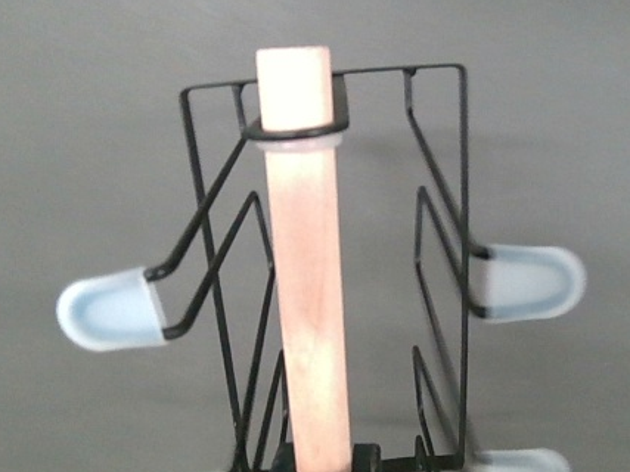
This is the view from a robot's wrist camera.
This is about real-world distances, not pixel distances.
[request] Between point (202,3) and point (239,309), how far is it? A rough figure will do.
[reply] 24cm
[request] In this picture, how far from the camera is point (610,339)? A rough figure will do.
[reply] 46cm
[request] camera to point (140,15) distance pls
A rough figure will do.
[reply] 44cm
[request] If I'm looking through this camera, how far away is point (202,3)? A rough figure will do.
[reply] 44cm
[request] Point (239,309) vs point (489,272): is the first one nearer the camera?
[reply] no
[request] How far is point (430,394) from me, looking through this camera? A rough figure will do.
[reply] 49cm
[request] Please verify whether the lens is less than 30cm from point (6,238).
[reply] no
